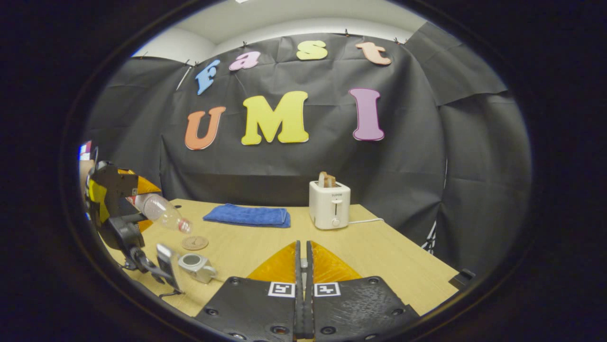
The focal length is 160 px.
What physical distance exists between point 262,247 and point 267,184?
0.416 metres

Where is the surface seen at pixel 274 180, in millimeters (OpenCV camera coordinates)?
(-155, 35, 748)

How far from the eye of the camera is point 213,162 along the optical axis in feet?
2.547

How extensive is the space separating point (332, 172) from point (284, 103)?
1.573 feet

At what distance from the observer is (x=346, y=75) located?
659 millimetres

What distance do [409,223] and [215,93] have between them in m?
1.503

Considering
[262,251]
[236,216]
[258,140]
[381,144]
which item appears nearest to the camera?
[262,251]

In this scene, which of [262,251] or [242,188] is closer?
[262,251]

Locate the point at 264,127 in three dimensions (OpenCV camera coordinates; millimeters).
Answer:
(-216, -279, 748)

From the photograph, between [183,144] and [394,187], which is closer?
[394,187]

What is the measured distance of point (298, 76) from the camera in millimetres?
716

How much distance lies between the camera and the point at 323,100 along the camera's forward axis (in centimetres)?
69.3

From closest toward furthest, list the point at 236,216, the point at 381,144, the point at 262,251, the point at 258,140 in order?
the point at 262,251 < the point at 236,216 < the point at 381,144 < the point at 258,140

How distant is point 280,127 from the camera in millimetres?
740

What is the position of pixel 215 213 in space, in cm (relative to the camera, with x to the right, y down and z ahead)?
(-39.9, 20.0, 56.7)

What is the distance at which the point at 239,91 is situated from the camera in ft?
2.520

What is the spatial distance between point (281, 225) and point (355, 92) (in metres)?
0.751

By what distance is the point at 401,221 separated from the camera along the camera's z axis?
631mm

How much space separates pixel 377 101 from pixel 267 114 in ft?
1.879

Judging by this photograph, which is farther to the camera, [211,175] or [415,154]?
[211,175]

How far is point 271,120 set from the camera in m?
0.742

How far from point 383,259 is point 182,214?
849mm

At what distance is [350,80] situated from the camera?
65.4 cm
